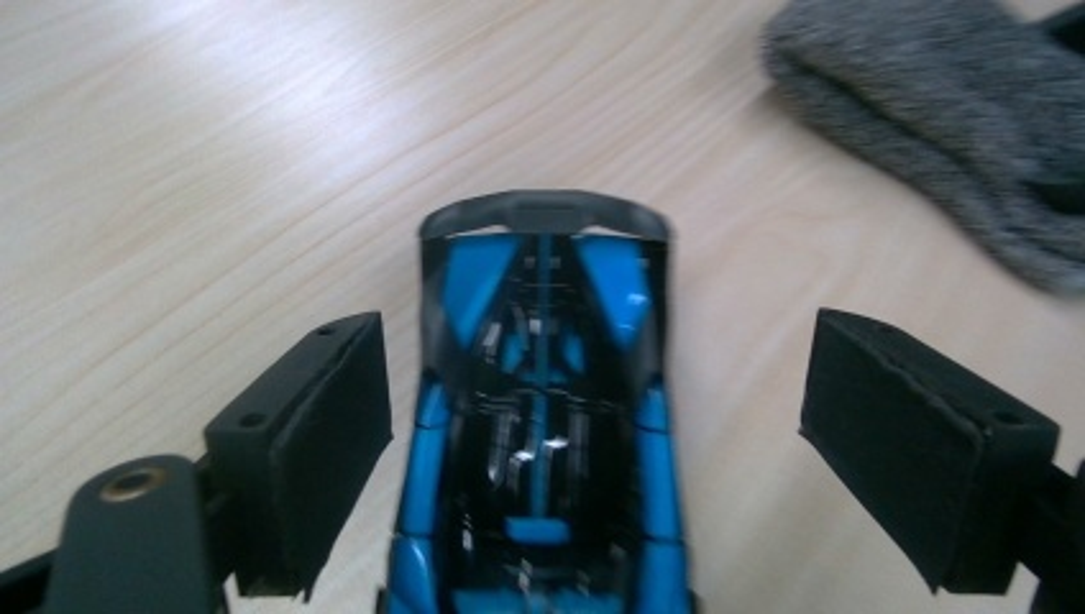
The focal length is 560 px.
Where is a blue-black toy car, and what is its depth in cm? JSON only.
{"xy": [541, 518], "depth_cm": 11.5}
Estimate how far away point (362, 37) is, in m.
0.24
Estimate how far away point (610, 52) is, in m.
0.24
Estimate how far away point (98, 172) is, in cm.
20.4
